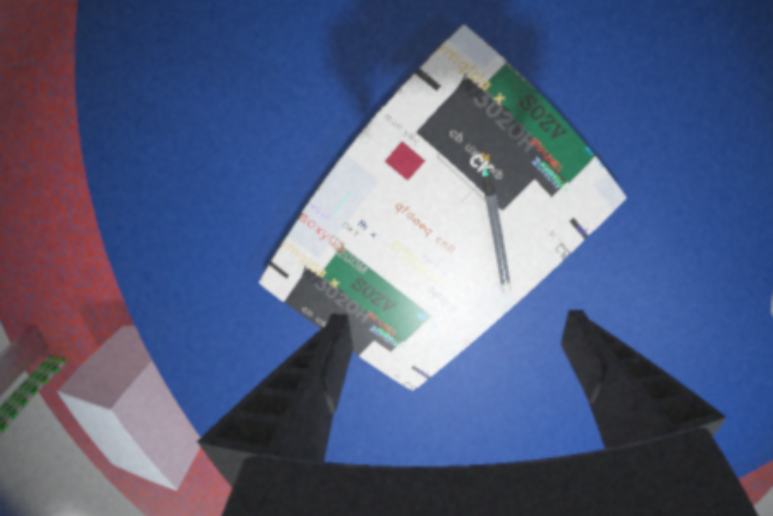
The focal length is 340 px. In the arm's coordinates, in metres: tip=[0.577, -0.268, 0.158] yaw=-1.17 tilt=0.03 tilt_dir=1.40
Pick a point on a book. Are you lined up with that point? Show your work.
Book: pixel (432, 214)
Spot straight below the gripper: (449, 235)
Offset right in the image ≈ -0.011 m
Offset up in the image ≈ 0.015 m
Image right, in the arm's axes = (cos(yaw), sin(yaw)) = (cos(-1.17), sin(-1.17)) = (0.390, -0.921)
Image up, in the arm's axes = (-sin(yaw), cos(yaw)) = (0.921, 0.390)
Move = offset right × image right + offset up × image up = -0.011 × (0.390, -0.921) + 0.015 × (0.921, 0.390) = (0.010, 0.016) m
Target = tip + move = (0.577, -0.268) + (0.010, 0.016) = (0.587, -0.252) m
Distance to move = √(0.010² + 0.016²) = 0.019 m
Lined up (within 0.02 m)? 0.019 < 0.02, so yes
